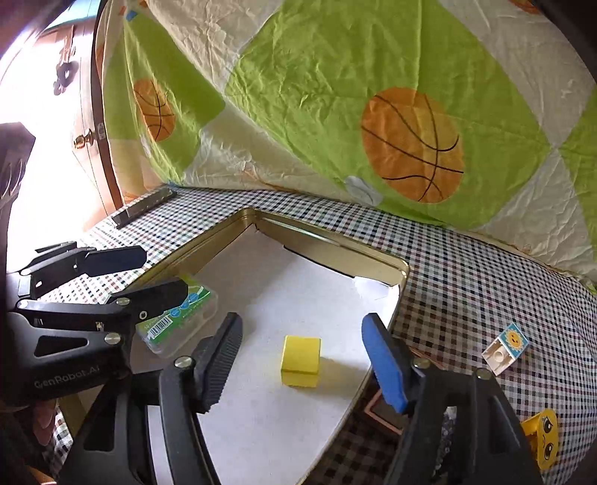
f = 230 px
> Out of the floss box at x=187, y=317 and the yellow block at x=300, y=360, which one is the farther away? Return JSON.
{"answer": "floss box"}
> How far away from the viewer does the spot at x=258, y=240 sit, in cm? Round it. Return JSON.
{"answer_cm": 28}
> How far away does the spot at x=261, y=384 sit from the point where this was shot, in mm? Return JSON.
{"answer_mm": 151}
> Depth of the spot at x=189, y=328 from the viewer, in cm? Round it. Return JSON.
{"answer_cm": 17}
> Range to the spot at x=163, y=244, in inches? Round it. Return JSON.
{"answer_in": 12}
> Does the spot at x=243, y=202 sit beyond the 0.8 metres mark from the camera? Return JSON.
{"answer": false}
